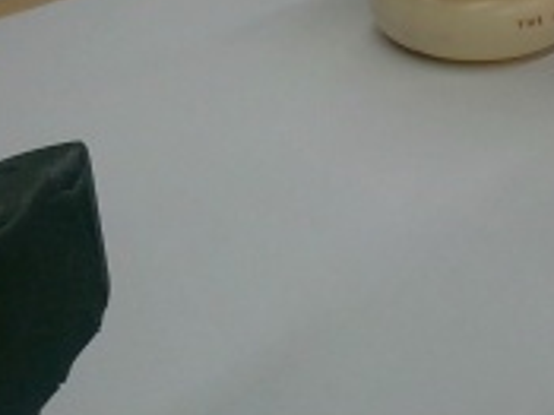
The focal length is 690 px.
Prompt: distance the spot at [432, 58] and the spot at [343, 106]
Report lengths in mm. Return JSON.
Response: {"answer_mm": 56}

Prompt: What depth would a depth sensor at the camera report for the spot at [39, 248] in mm? Return JSON.
Response: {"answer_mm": 81}

Prompt: The spot at [49, 280] closer than 200 mm to the lens? Return JSON.
Response: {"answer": true}

Prompt: Find the depth of the spot at [93, 49]. Report lengths in mm. Return JSON.
Response: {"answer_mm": 367}

Prompt: Would you say the spot at [343, 106] sits under 230 mm away from the camera? Return JSON.
Response: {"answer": false}

Prompt: Which of the spot at [371, 220] and the spot at [432, 58] is the camera farther from? Return JSON.
Response: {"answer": "spot at [432, 58]"}

